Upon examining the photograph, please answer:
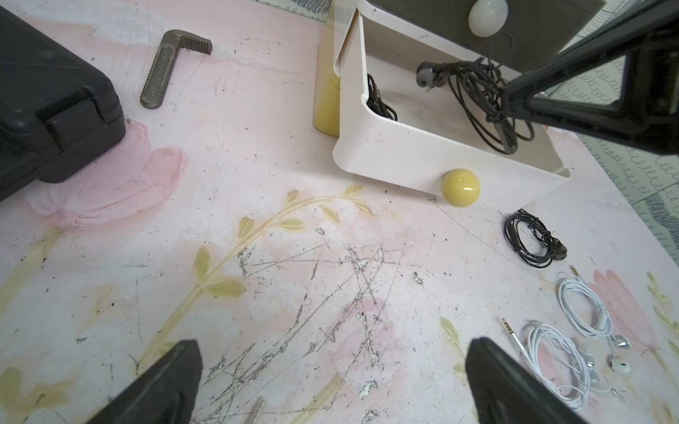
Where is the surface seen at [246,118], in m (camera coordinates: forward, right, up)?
(0.315, -0.107, 0.100)

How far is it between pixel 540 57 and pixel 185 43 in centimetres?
38.7

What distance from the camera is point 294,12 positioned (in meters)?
0.497

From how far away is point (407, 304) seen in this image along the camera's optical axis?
279mm

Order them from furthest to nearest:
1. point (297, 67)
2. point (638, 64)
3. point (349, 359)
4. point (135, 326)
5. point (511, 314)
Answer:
point (297, 67) > point (511, 314) > point (349, 359) > point (135, 326) > point (638, 64)

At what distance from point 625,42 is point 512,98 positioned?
0.164 ft

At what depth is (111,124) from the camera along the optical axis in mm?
218

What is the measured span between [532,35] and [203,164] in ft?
1.065

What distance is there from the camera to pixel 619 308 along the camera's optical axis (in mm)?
401

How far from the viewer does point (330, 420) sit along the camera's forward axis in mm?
211

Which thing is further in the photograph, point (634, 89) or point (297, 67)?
point (297, 67)

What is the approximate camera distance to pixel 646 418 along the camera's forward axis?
1.061 feet

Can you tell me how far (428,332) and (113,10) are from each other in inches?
19.01

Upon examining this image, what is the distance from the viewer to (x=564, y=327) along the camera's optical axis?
0.343 meters

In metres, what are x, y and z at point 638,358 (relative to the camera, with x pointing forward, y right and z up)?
(0.366, 0.366, -0.167)

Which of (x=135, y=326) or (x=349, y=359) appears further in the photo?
(x=349, y=359)

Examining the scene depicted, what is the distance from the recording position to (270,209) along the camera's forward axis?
27.3cm

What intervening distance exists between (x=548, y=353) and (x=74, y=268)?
0.437 m

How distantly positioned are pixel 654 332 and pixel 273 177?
0.543 meters

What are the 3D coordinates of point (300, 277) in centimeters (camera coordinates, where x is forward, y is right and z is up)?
(25.2, -3.5, -5.4)

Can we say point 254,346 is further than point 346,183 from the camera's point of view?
No

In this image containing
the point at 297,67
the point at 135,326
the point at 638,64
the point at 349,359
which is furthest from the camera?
the point at 297,67

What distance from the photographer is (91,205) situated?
216 millimetres
